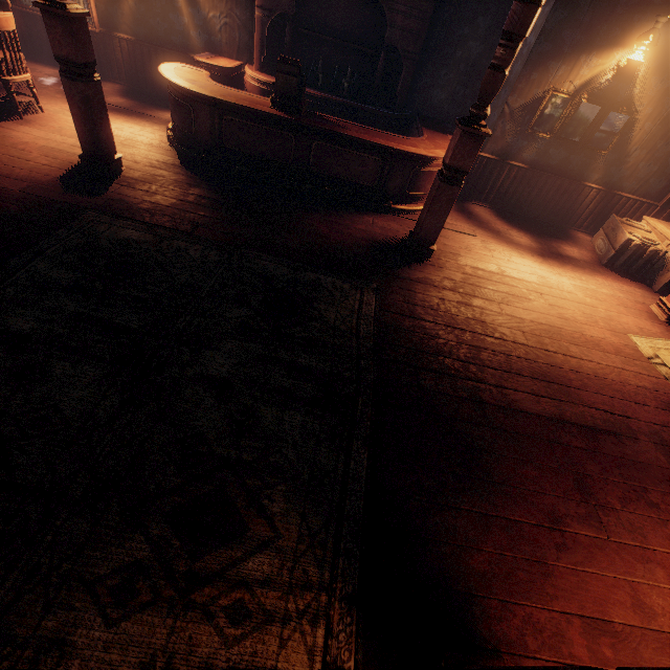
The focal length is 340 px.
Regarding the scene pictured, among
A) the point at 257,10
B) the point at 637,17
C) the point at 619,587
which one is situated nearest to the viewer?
the point at 619,587

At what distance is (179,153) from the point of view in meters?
5.48

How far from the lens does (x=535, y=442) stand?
295 centimetres

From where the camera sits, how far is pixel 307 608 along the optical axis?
180cm

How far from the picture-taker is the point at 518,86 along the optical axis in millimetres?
5504

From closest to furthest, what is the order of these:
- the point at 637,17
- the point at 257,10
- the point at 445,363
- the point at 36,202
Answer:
the point at 445,363 < the point at 36,202 < the point at 637,17 < the point at 257,10

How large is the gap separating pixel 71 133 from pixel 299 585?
6.77m

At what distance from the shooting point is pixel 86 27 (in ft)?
11.9

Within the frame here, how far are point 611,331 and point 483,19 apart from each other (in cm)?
582

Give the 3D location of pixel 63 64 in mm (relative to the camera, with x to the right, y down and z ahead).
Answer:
(-3000, -2988, 3699)

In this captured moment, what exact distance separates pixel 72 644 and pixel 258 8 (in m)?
8.36

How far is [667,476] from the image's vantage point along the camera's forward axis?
9.81 feet

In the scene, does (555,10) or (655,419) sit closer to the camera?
(655,419)

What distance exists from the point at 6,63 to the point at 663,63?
965 cm

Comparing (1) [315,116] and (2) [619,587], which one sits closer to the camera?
(2) [619,587]

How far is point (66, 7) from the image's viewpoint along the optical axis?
11.1ft

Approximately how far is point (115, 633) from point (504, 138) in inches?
308

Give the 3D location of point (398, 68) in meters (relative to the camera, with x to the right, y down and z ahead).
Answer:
(1.23, -5.16, 6.48)

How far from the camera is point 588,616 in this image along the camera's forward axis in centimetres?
210

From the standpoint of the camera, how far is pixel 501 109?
5.76m

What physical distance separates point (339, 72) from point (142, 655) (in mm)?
8451

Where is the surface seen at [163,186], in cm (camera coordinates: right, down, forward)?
(-236, -205, 462)

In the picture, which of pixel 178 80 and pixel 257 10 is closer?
pixel 178 80
